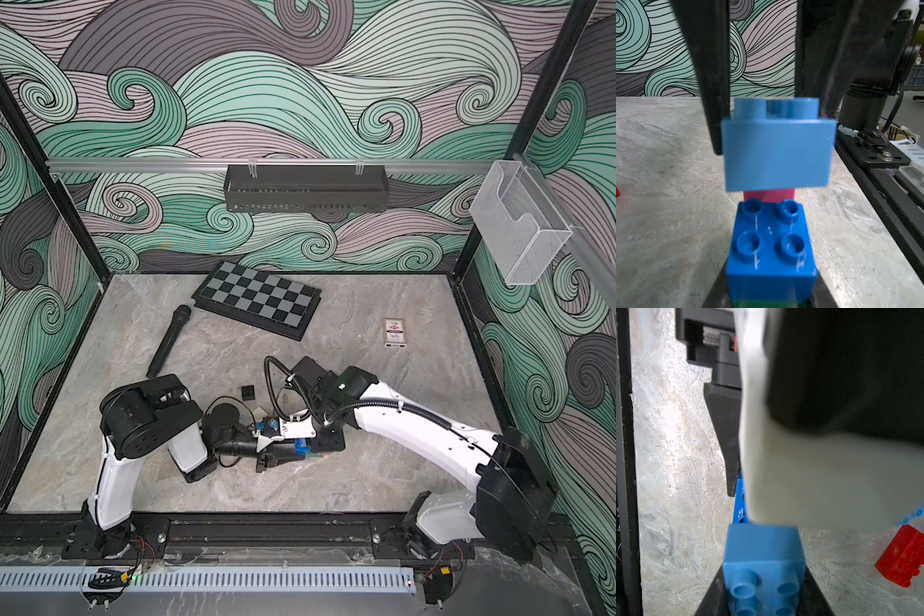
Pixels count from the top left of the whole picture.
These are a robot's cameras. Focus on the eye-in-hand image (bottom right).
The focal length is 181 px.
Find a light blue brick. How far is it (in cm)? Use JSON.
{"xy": [762, 553], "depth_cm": 7.6}
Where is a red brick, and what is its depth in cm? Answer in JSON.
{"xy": [905, 556], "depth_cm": 20.5}
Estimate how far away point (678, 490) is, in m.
0.18
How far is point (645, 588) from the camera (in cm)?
20.2
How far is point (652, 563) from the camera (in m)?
0.20
